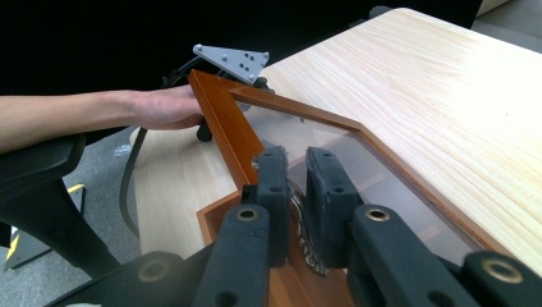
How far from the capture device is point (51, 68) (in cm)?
75.4

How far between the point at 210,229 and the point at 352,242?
21.6 centimetres

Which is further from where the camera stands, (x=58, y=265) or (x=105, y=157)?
(x=105, y=157)

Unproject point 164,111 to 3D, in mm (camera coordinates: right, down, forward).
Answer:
(-131, -51, 342)

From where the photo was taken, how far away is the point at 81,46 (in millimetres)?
757

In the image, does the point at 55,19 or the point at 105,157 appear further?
the point at 105,157

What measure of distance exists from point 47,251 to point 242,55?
1.429 metres

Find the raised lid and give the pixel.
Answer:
(220, 125)

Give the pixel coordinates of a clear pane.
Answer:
(377, 173)

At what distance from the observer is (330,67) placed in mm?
493

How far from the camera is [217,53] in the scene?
0.303 metres

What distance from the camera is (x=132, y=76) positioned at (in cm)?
86.4

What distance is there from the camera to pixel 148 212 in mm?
372

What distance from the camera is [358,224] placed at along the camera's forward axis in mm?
68

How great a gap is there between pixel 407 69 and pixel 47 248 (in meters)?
1.537

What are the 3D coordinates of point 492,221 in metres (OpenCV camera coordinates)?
(0.212, 0.066, 0.263)

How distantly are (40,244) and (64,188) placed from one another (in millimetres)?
1182

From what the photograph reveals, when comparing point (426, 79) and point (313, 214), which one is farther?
point (426, 79)

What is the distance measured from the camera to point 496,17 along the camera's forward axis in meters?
1.552
